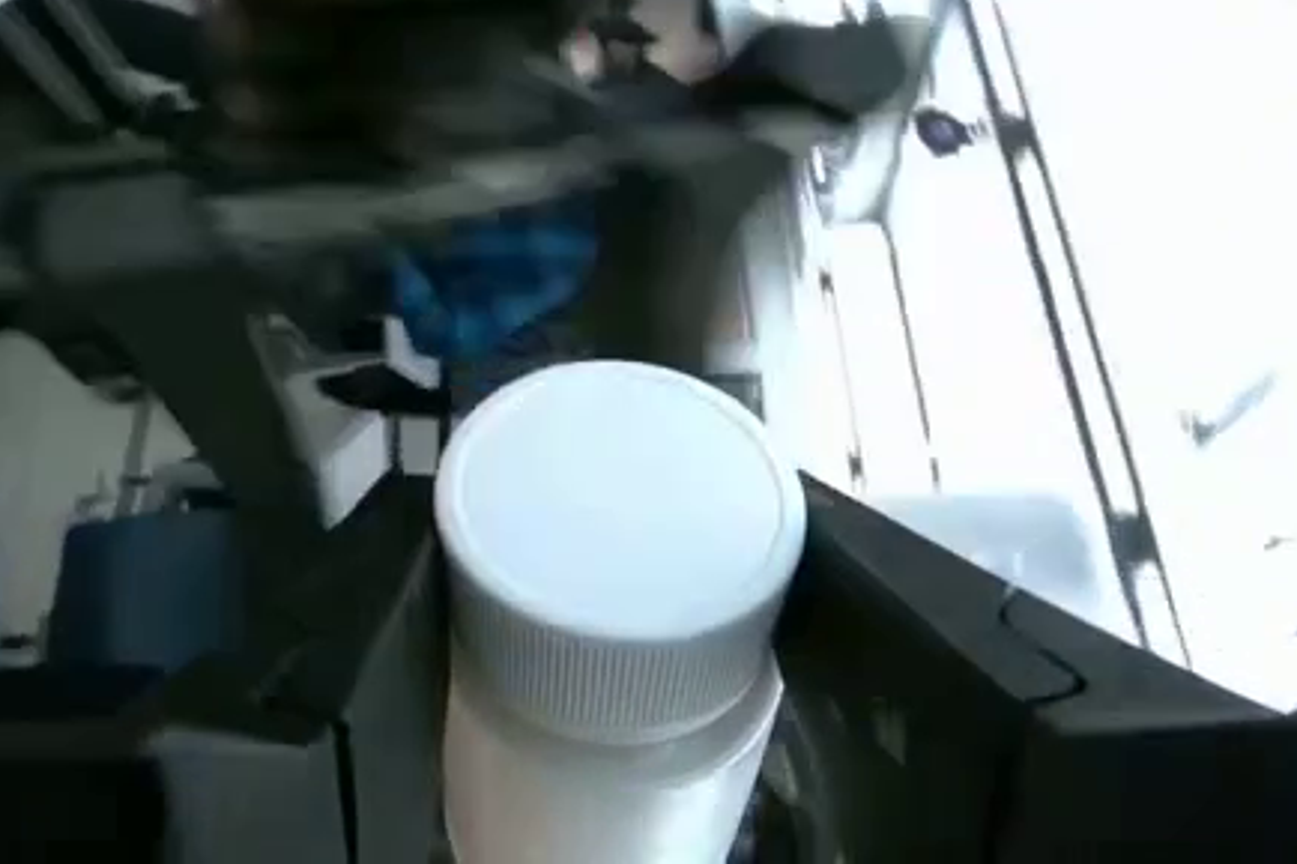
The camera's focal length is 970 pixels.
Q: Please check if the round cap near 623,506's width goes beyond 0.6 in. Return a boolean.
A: true
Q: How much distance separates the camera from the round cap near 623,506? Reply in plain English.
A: The distance between the lens and the round cap near 623,506 is 9.3 cm.
